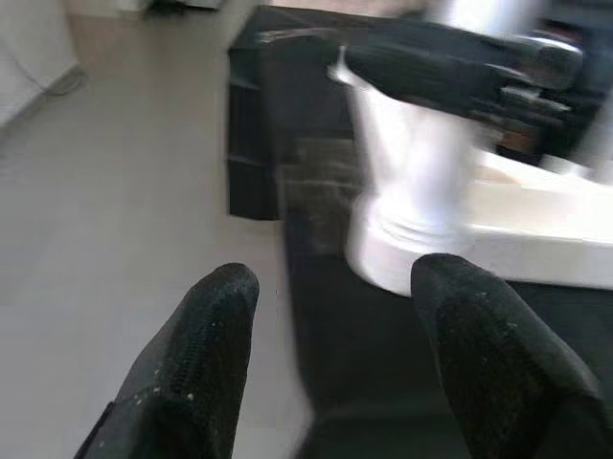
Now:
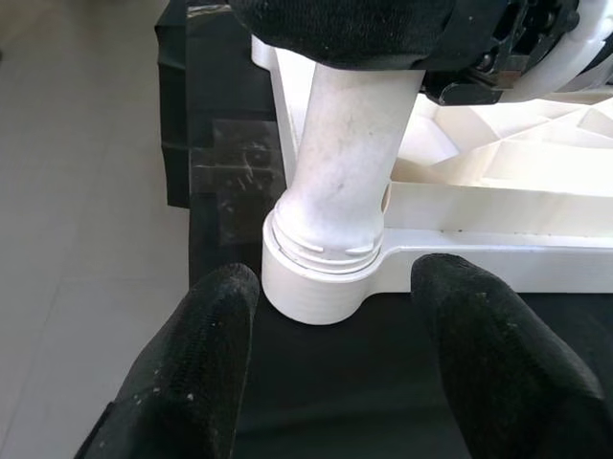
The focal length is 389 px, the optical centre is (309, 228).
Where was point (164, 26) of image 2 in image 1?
[237, 49]
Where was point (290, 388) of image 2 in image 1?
[387, 392]
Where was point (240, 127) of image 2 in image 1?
[322, 146]
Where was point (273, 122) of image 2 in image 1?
[352, 141]
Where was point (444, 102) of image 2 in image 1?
moved
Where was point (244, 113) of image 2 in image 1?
[324, 132]
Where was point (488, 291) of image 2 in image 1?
on the gripper
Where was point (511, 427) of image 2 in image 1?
on the gripper
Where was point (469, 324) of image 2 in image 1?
on the gripper
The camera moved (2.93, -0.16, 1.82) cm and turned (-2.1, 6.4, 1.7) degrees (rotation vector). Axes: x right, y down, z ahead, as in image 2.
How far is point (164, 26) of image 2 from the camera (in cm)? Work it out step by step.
Same point in image 1: (237, 49)
Lens distortion: small
With the camera's turn undone = (237, 49) rotated by (2.1, -6.4, -1.7) degrees = (183, 29)
Shift in x = 183 - 164 = 19 px
Pixels from centre = 183 - 309 = -126 px
Depth = (focal length × move right - pixels from centre × move ahead) / shift = (389 × 2.93 - (-126) × 1.82) / 19 = (1139.77 - (-229.32)) / 19 = 1369.09 / 19 = 72.1 cm
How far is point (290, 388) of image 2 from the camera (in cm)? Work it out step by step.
Same point in image 1: (387, 392)
Lens distortion: small
With the camera's turn undone = (387, 392) rotated by (2.1, -6.4, -1.7) degrees = (346, 371)
Shift in x = 346 - 290 = 56 px
Pixels from centre = 346 - 309 = 37 px
Depth = (focal length × move right - pixels from centre × move ahead) / shift = (389 × 2.93 - 37 × 1.82) / 56 = (1139.77 - 67.34) / 56 = 1072.43 / 56 = 19.2 cm
